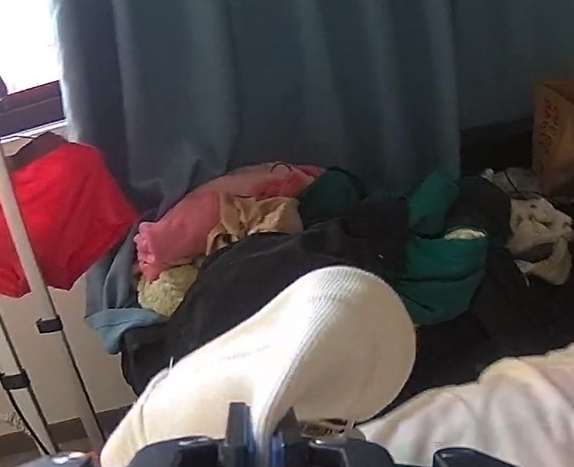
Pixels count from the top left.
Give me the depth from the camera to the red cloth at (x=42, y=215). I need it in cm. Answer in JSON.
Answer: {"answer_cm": 101}
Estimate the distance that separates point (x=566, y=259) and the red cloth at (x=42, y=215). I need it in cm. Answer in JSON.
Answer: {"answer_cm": 100}
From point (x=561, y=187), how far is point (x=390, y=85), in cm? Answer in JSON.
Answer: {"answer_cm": 49}
